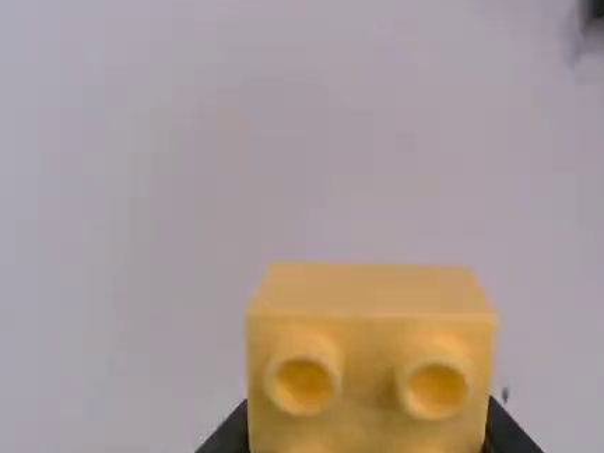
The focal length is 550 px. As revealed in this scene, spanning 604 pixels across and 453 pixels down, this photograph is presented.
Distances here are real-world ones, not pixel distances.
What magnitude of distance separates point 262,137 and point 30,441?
18.7 centimetres

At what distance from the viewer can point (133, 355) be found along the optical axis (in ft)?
0.86

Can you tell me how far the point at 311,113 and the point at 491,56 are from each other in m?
0.15

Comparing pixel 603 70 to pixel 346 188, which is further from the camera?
pixel 603 70

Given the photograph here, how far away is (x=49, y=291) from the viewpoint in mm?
270

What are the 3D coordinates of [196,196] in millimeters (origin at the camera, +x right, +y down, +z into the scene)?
(-56, -16, 301)

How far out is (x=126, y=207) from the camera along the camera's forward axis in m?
0.29

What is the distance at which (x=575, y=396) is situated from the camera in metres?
0.28

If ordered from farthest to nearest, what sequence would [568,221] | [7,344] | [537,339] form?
[568,221] → [537,339] → [7,344]

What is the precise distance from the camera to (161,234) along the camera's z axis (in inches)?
11.38

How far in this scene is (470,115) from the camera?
352mm

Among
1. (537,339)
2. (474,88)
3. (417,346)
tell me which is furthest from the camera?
(474,88)

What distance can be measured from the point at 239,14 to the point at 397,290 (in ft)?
1.07

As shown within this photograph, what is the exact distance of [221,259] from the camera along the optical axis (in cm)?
28.7

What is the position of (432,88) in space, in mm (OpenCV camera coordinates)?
(88, -92, 358)

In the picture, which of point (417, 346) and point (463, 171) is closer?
point (417, 346)

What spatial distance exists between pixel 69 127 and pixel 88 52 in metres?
0.05

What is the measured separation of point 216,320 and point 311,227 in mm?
71

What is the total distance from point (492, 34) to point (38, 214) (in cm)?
32.0

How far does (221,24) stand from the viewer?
356 millimetres

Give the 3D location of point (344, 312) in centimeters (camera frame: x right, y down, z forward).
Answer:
(0.5, 1.1, 6.7)

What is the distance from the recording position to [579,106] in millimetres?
370

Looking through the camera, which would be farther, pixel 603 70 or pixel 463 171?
pixel 603 70
